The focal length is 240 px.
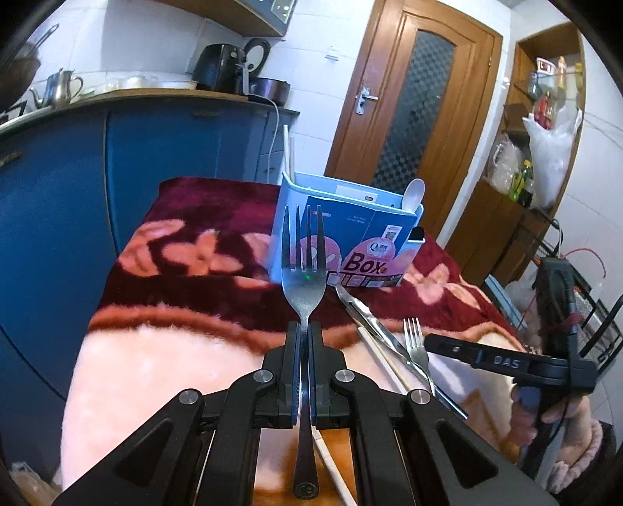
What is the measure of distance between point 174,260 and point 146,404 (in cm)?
18.0

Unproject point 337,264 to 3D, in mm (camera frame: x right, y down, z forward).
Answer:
(33, -2, 255)

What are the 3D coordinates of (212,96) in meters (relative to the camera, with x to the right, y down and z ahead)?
(-0.278, -0.505, 0.542)

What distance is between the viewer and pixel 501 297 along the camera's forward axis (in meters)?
0.49

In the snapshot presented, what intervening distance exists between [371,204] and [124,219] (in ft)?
1.89

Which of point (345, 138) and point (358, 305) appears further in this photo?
point (345, 138)

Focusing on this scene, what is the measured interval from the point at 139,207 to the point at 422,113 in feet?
4.83

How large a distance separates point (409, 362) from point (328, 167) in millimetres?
1401

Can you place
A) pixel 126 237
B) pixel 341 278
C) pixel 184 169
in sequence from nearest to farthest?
1. pixel 341 278
2. pixel 126 237
3. pixel 184 169

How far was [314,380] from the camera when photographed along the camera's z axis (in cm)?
8.0

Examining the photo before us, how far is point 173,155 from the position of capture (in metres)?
0.55

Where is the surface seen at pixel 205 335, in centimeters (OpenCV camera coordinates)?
(-8.4, 5.8, 18.3)

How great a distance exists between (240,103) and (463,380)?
0.99 meters

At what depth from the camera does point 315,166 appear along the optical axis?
1455mm

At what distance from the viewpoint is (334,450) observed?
13.2 centimetres

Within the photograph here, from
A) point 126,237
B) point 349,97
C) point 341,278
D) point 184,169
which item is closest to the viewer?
point 341,278

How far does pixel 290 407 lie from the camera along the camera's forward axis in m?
0.07

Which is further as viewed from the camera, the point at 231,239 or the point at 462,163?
the point at 462,163

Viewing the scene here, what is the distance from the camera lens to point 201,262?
0.27m

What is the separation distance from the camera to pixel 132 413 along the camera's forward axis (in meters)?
0.11

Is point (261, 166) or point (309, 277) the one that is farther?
point (261, 166)

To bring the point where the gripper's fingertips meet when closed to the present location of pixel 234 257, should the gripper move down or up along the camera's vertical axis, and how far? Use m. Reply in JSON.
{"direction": "up", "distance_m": 0.046}

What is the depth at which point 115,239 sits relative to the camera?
1.496 ft

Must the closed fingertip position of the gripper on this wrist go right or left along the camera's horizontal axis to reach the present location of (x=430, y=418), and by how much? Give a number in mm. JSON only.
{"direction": "right", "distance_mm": 38}

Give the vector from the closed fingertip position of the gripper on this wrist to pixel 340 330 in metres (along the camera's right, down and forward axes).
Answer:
(0.034, 0.027, 0.095)

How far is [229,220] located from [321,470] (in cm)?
33.4

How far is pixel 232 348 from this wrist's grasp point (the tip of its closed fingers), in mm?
84
